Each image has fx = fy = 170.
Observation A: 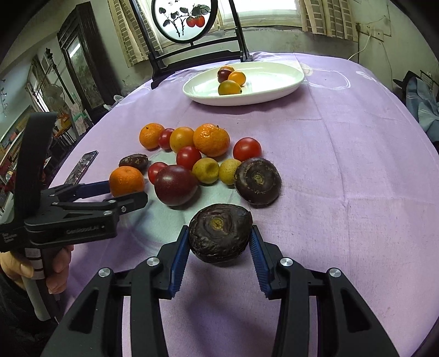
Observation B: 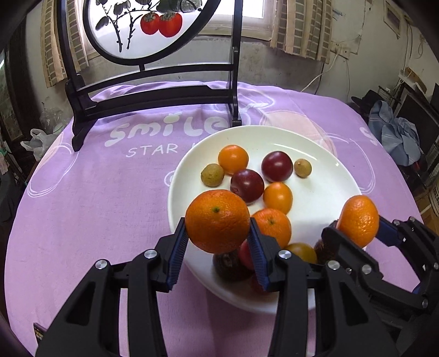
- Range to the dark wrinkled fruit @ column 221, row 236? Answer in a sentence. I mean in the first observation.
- The camera is 10.6 cm from the dark wrinkled fruit @ column 221, row 236.
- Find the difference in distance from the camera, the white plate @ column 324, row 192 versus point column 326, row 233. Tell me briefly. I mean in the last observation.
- Approximately 10.6 cm.
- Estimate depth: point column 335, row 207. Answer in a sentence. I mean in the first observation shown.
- The depth is 12.6 cm.
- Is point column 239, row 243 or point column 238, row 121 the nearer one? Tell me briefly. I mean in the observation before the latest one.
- Point column 239, row 243, by the look of it.
